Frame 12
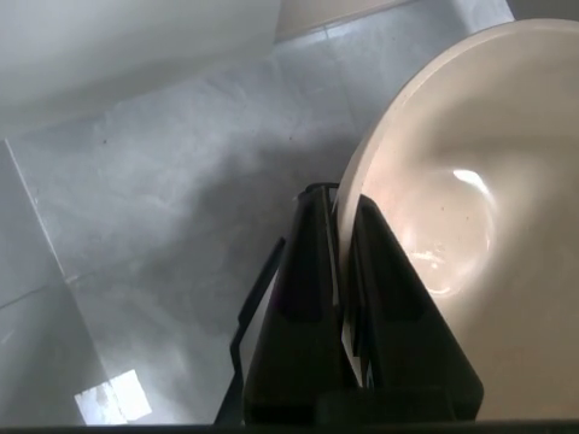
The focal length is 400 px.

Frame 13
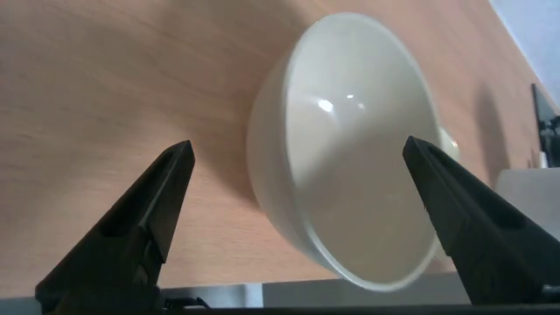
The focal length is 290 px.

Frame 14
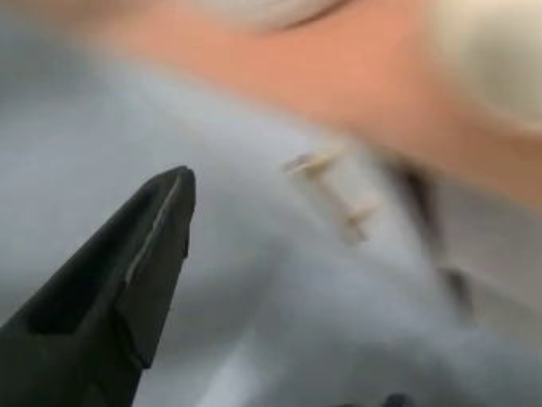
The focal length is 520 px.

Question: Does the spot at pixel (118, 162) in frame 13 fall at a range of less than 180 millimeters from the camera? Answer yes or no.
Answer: Yes.

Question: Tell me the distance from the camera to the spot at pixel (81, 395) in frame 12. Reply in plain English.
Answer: The photo places the spot at pixel (81, 395) in frame 12 at a depth of 615 millimeters.

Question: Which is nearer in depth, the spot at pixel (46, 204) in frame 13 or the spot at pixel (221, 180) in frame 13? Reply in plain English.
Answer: Of the spot at pixel (46, 204) in frame 13 and the spot at pixel (221, 180) in frame 13, the shallower in depth is the spot at pixel (46, 204) in frame 13.

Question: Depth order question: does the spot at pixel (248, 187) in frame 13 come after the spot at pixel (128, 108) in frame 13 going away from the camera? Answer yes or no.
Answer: Yes.

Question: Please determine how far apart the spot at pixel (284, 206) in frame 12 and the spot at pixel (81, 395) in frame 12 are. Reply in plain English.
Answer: As the crow flies, the spot at pixel (284, 206) in frame 12 to the spot at pixel (81, 395) in frame 12 is 438 millimeters.

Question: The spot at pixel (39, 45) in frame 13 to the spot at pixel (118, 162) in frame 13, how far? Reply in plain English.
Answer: A string stretched from the spot at pixel (39, 45) in frame 13 to the spot at pixel (118, 162) in frame 13 would measure 52 millimeters.

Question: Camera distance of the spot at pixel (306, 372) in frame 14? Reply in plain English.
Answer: From the look of it, the spot at pixel (306, 372) in frame 14 is 1062 millimeters from the camera.

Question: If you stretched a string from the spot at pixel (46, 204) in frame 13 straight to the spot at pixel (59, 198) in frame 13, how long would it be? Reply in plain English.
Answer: The direct distance between the spot at pixel (46, 204) in frame 13 and the spot at pixel (59, 198) in frame 13 works out to 4 millimeters.

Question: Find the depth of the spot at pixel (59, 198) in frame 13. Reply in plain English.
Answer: Seen from the camera, the spot at pixel (59, 198) in frame 13 lies at a depth of 108 millimeters.

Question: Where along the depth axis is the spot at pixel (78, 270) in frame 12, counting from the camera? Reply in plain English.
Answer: The depth of the spot at pixel (78, 270) in frame 12 is 666 millimeters.

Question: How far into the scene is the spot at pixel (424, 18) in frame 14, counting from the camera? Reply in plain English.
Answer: The camera sees the spot at pixel (424, 18) in frame 14 at a depth of 306 millimeters.

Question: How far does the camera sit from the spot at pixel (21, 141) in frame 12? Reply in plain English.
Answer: The spot at pixel (21, 141) in frame 12 is at a depth of 629 millimeters.

